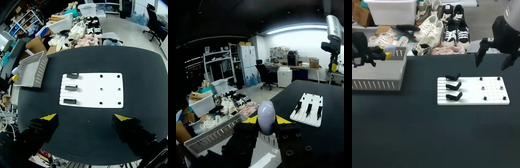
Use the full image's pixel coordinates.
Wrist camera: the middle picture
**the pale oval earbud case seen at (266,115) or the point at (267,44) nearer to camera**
the pale oval earbud case seen at (266,115)

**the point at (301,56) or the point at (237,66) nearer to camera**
the point at (301,56)

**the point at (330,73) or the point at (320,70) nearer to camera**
the point at (330,73)

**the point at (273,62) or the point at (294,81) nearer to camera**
the point at (294,81)

